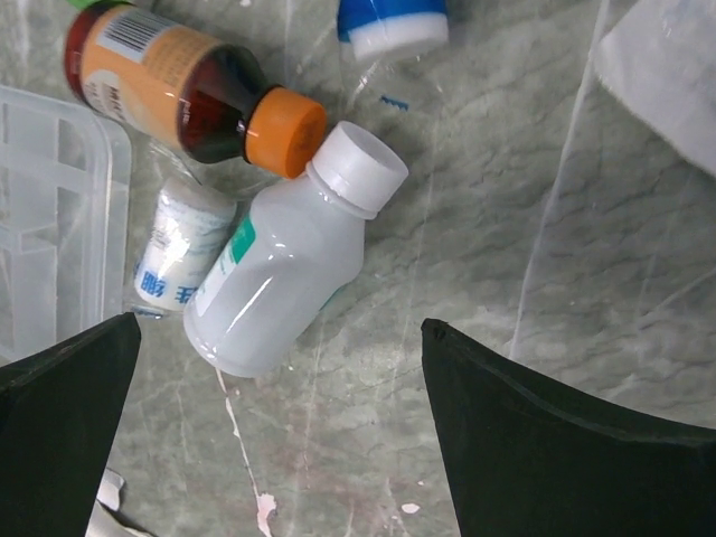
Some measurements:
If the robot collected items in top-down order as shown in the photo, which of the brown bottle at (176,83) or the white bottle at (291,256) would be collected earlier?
The brown bottle
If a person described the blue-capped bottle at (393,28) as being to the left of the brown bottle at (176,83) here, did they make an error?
Yes
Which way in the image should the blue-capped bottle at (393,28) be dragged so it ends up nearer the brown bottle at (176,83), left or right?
Left
